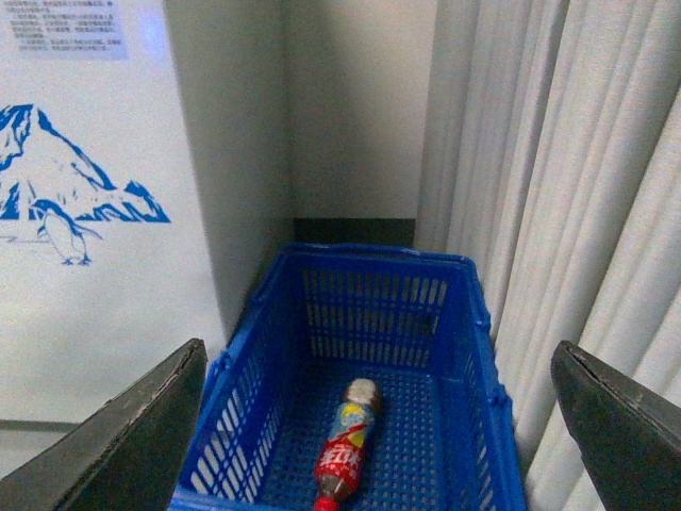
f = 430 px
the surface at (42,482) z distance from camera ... 6.0 centimeters
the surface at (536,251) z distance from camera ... 40.4 centimeters
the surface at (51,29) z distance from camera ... 35.6 centimeters
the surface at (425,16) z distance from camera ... 73.5 centimeters
